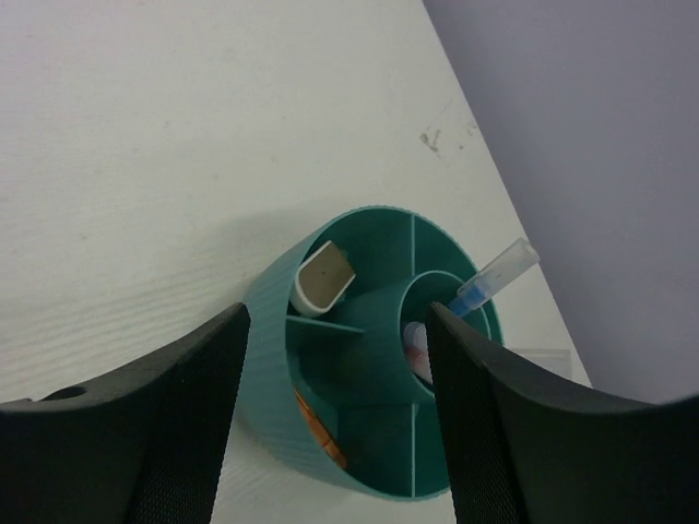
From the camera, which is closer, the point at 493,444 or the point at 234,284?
the point at 493,444

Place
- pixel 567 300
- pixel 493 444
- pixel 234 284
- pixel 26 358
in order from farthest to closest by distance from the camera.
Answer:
pixel 567 300 > pixel 234 284 > pixel 26 358 > pixel 493 444

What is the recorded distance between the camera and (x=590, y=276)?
0.489 metres

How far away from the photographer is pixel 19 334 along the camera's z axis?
202 millimetres

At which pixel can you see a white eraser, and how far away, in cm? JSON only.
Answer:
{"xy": [326, 278], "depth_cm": 23.0}

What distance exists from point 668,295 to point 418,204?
0.937 feet

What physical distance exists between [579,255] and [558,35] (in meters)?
0.242

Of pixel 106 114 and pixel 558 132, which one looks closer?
pixel 106 114

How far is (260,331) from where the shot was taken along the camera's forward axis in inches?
7.74

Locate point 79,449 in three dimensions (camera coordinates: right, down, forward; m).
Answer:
(-0.040, 0.027, 0.061)

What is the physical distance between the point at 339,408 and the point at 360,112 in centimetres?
25.9

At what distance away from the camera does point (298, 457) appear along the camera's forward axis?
19.9 centimetres

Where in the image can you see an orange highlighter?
(317,431)

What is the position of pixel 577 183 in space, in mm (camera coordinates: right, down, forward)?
(248, -91, 474)

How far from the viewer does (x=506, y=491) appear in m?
0.078

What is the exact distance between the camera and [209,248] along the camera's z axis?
0.881ft

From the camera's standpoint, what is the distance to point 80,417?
0.061 metres

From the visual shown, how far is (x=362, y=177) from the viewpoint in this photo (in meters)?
0.363

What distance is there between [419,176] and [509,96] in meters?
0.192
